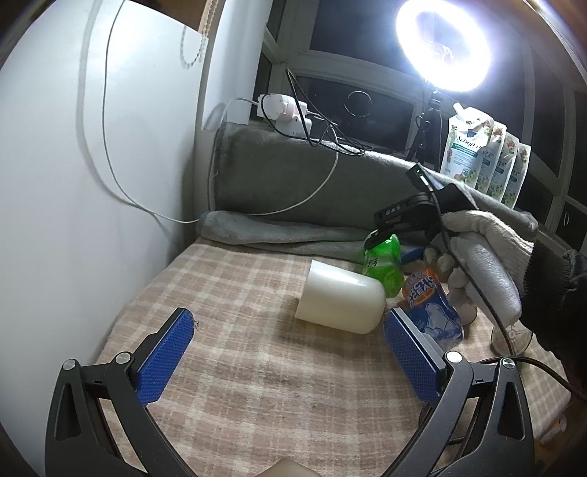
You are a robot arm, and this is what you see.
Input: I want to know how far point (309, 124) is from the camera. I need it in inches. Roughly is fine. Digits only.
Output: 14
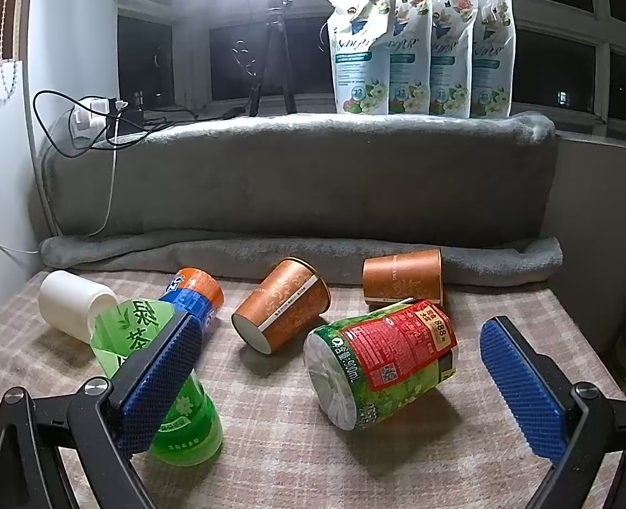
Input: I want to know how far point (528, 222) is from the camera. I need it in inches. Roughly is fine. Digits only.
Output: 15
